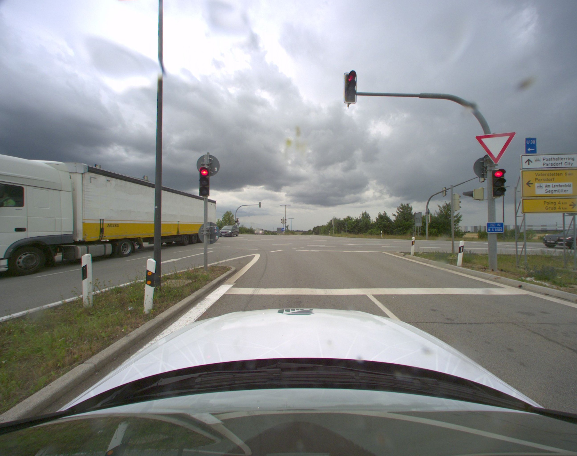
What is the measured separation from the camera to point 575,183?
834 cm

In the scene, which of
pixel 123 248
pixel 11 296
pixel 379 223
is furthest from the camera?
pixel 379 223

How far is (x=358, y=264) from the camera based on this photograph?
8737 millimetres

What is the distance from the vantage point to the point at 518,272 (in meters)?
6.18

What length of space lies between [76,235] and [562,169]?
1931 cm

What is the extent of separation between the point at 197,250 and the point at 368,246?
12.7 m

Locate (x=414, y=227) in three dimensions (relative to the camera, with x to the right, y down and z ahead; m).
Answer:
(21.64, 0.14, 38.30)

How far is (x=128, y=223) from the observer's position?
36.1 feet

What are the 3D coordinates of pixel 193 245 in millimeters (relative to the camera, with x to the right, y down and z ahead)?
(-7978, 1455, 17373)

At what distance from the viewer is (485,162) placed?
7782mm

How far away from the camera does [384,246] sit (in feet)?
55.6

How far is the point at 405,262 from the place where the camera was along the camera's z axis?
930 centimetres

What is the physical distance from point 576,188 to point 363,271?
29.8ft

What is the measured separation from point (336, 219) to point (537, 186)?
45311mm

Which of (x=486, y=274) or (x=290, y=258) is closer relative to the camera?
(x=486, y=274)

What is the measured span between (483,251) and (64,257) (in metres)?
21.9

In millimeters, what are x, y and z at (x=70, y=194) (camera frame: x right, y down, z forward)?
(-8592, -1245, 8355)

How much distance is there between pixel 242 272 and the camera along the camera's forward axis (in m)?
7.25

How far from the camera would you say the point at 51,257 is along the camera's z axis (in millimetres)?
7730

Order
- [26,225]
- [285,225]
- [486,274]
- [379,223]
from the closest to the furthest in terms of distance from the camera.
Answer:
1. [486,274]
2. [26,225]
3. [379,223]
4. [285,225]

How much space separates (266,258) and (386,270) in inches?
208

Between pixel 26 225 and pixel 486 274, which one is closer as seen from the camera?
pixel 486 274

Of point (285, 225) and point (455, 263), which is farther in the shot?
point (285, 225)
